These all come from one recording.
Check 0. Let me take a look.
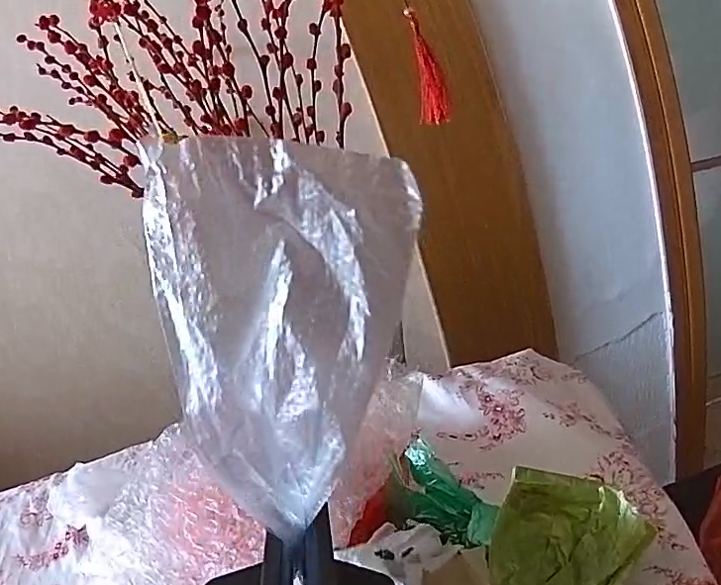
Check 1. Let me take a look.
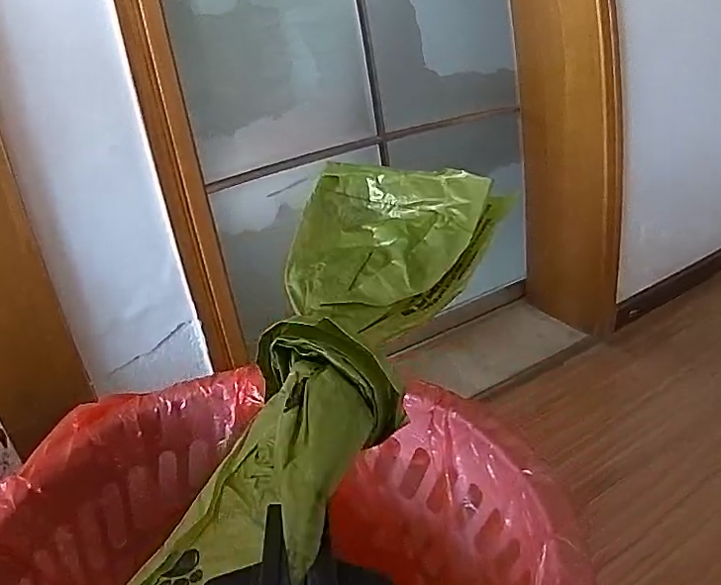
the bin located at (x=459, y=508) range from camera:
29.3 centimetres
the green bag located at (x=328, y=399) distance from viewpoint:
12.7 centimetres
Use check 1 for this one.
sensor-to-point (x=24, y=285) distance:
77.5 centimetres
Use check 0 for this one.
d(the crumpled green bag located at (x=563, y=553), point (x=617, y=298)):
71.9 centimetres
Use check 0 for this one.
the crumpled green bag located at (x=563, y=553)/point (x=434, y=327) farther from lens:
point (x=434, y=327)
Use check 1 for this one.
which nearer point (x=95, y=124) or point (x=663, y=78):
point (x=95, y=124)
